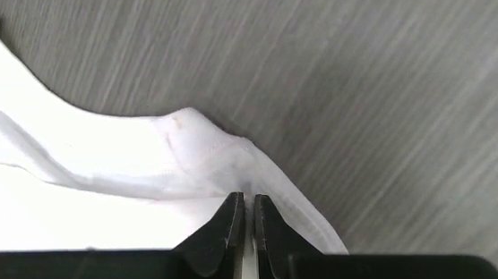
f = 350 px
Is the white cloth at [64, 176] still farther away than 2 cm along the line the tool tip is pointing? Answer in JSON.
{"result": true}
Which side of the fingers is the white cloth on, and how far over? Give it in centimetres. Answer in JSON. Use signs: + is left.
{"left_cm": 10}
